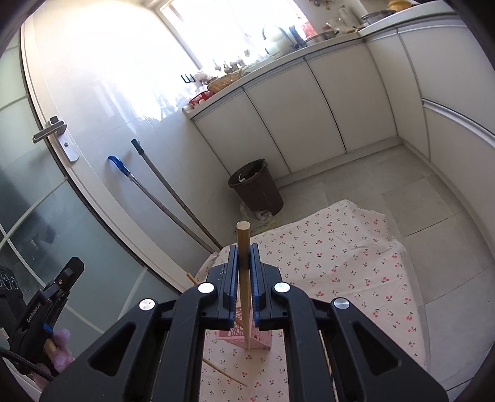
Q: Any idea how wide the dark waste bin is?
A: My estimate is 8.5 inches.
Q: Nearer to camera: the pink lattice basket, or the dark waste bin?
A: The pink lattice basket.
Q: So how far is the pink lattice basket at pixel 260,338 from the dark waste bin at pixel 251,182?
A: Around 31.7 inches, point to point.
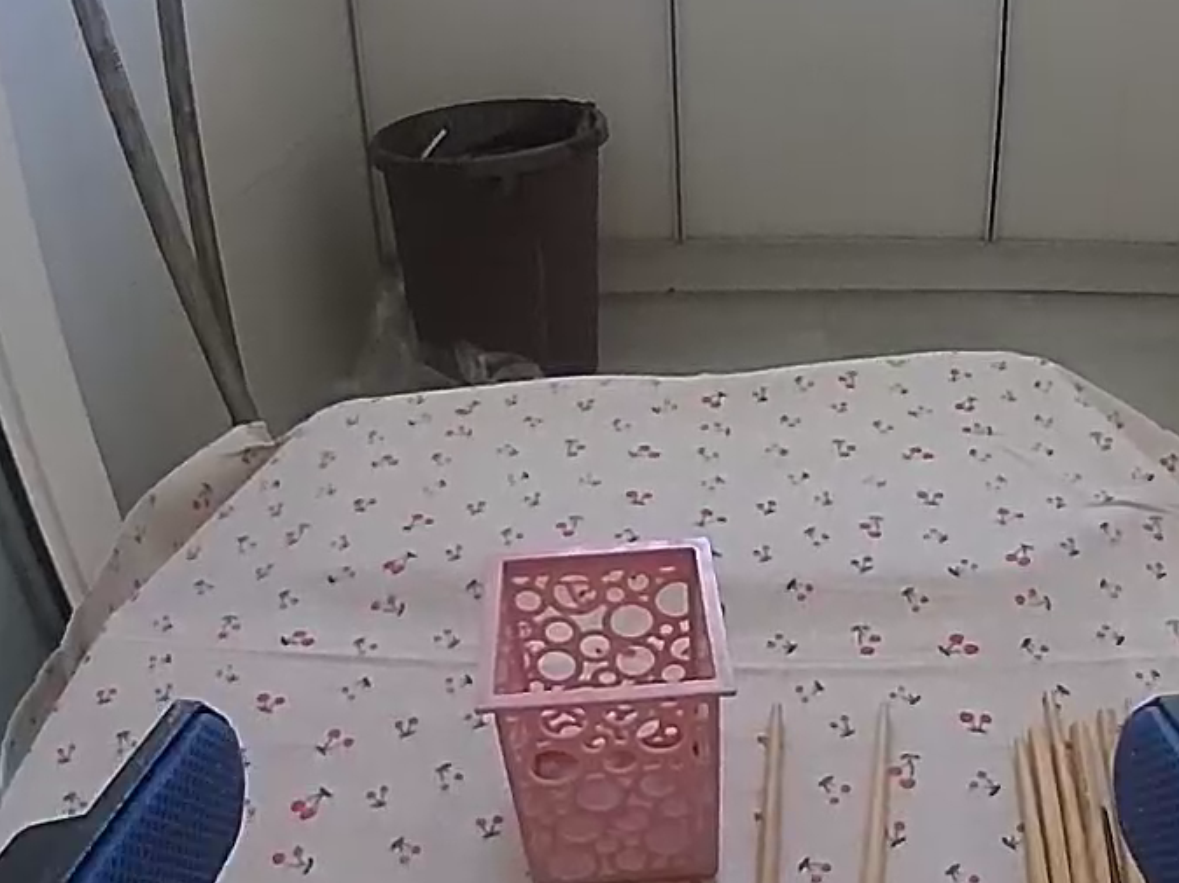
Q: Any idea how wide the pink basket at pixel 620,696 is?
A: My estimate is 2.6 inches.
